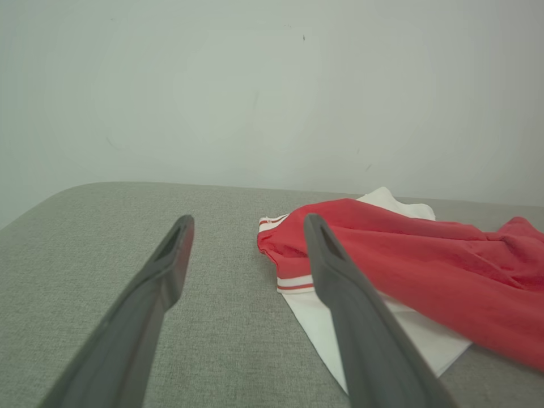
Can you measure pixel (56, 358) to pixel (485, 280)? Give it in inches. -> 13.4
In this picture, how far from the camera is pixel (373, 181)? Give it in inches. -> 25.3
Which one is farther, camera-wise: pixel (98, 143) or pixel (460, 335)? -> pixel (98, 143)
